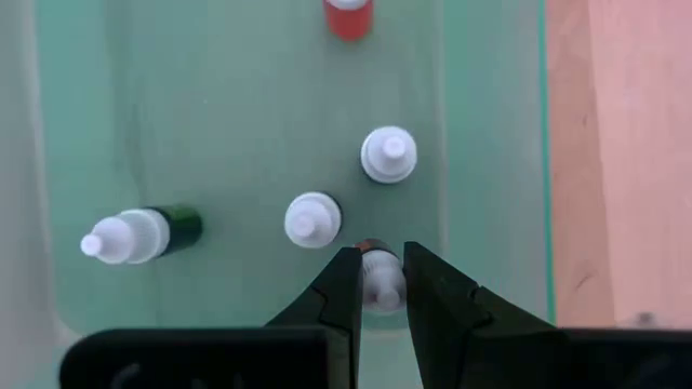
Compute the depth of point <293, 117> in camera coordinates. Measure in inches. Tell me briefly. -> About 5.7 in.
how far away is point <591, 153> from the camera in this shot
Measure in inches. Tell me briefly. -> Depth: 5.5 in.
What depth would a depth sensor at the camera report for point <628, 96>, in inches? Tell me briefly. -> Its depth is about 5.5 in.
What depth would a depth sensor at the camera report for point <62, 137>, in inches? Tell me briefly. -> 5.8 in.
